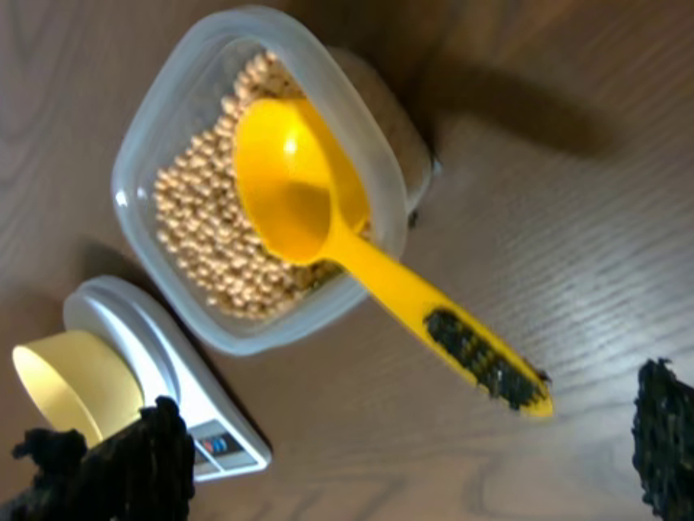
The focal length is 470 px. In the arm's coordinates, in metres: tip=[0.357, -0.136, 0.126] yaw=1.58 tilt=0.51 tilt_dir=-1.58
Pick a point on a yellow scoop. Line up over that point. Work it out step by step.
Yellow scoop: at (301, 190)
Spot straight below the gripper: (554, 223)
Error right in the picture ~ -0.097 m
Error up in the picture ~ 0.014 m
Picture right, in the arm's axes = (cos(yaw), sin(yaw)) = (cos(1.58), sin(1.58)) = (-0.009, 1.000)
Picture up, in the arm's axes = (-sin(yaw), cos(yaw)) = (-1.000, -0.009)
Move = error right * picture right + error up * picture up = -0.097 * (-0.009, 1.000) + 0.014 * (-1.000, -0.009) = (-0.013, -0.097) m
Target = tip + move = (0.357, -0.136) + (-0.013, -0.097) = (0.344, -0.233) m
Distance to move = sqrt((-0.013)**2 + (-0.097)**2) = 0.098 m
Lined up before moving (within 0.02 m)? 0.098 >= 0.02, so no
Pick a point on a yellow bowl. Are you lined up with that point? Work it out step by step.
Yellow bowl: at (73, 371)
Spot straight below the gripper: (554, 223)
Error right in the picture ~ -0.330 m
Error up in the picture ~ -0.160 m
Picture right, in the arm's axes = (cos(yaw), sin(yaw)) = (cos(1.58), sin(1.58)) = (-0.009, 1.000)
Picture up, in the arm's axes = (-sin(yaw), cos(yaw)) = (-1.000, -0.009)
Move = error right * picture right + error up * picture up = -0.330 * (-0.009, 1.000) + (-0.160) * (-1.000, -0.009) = (0.163, -0.329) m
Target = tip + move = (0.357, -0.136) + (0.163, -0.329) = (0.520, -0.465) m
Distance to move = sqrt(0.163**2 + (-0.329)**2) = 0.367 m
Lined up (within 0.02 m)? 0.367 >= 0.02, so no
